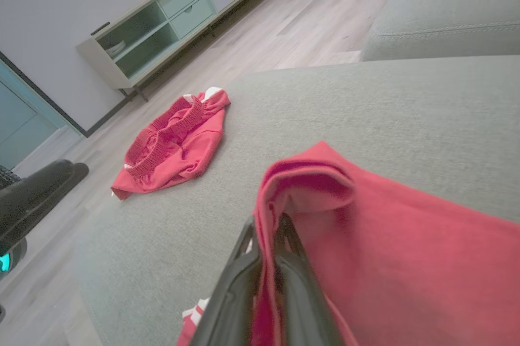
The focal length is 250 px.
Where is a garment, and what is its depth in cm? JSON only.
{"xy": [195, 121], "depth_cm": 36.3}
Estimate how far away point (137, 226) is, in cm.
32.6
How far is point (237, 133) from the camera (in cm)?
34.6
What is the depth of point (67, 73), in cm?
177.4
